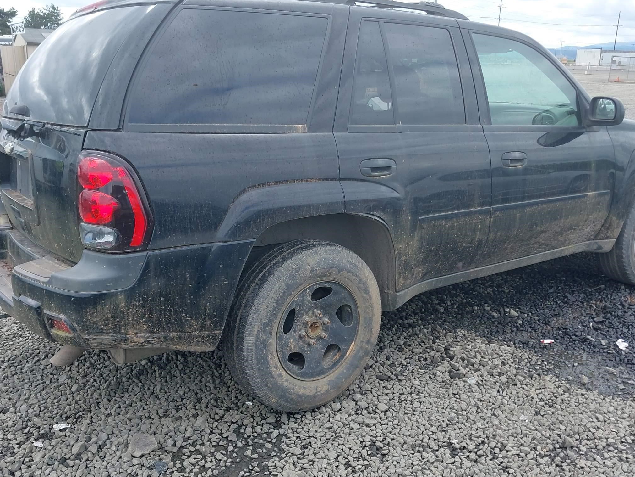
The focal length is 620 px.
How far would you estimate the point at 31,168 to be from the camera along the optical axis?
9.35ft

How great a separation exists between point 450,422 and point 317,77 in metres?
1.80

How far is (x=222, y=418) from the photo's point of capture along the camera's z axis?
307cm

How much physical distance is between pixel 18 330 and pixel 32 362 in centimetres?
50

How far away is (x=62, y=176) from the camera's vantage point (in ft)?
8.54

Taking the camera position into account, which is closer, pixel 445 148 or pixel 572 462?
pixel 572 462

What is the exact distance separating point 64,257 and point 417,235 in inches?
68.8

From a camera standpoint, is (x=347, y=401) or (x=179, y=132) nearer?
(x=179, y=132)

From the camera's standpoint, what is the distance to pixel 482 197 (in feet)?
11.5

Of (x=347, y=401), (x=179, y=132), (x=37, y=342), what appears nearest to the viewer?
(x=179, y=132)

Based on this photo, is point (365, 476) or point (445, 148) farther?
point (445, 148)

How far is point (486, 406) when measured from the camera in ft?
10.3

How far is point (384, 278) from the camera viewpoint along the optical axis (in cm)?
335

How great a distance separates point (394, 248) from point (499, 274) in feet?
7.18

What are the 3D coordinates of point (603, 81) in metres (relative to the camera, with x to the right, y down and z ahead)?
(20.83, -11.37, 44.22)

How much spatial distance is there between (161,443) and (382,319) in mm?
1804

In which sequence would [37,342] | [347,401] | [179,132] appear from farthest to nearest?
[37,342], [347,401], [179,132]

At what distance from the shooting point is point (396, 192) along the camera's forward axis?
316cm

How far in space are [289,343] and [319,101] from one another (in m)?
1.18

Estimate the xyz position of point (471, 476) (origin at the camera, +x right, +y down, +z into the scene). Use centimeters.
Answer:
(66, 101, 263)

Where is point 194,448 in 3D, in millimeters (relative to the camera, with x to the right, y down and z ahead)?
(-558, 958, 2844)

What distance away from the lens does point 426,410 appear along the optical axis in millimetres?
3116

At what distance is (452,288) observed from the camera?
4.74 meters
